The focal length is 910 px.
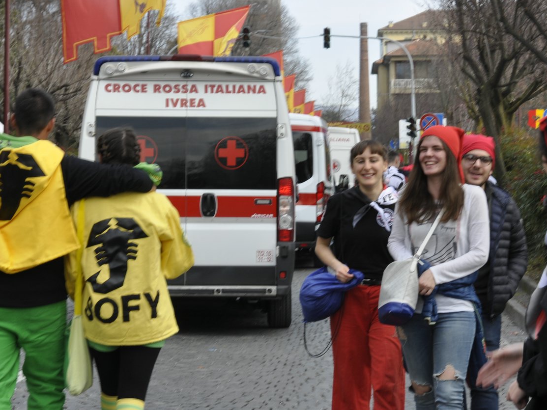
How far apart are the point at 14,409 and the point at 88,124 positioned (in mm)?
3502

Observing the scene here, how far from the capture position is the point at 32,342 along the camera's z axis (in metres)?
4.21

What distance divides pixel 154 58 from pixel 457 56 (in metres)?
17.3

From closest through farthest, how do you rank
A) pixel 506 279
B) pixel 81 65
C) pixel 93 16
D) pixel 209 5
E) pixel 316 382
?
pixel 506 279 → pixel 316 382 → pixel 93 16 → pixel 81 65 → pixel 209 5

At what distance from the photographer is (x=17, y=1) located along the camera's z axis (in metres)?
31.5

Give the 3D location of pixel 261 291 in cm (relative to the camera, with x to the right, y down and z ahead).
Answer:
(-13, 91, 955)

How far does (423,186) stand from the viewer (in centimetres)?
469

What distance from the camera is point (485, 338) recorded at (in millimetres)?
5394

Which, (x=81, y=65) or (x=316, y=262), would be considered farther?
(x=81, y=65)

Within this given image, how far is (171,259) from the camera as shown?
4.51 m

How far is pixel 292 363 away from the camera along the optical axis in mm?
8394

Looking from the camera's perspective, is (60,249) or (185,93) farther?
(185,93)

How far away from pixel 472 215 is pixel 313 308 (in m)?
1.07

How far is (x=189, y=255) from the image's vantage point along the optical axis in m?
4.59

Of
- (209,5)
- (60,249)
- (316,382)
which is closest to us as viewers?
(60,249)

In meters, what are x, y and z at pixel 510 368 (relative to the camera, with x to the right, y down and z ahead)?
(0.89, 0.61, 3.43)

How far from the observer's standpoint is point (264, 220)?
9461 mm

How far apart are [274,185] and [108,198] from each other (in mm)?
5190

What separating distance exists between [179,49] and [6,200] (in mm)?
19871

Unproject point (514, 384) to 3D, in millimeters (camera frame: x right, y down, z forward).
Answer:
(787, 585, 2983)

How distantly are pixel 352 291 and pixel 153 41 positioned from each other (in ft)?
105

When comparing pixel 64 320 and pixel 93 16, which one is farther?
pixel 93 16

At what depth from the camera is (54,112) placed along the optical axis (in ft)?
14.8
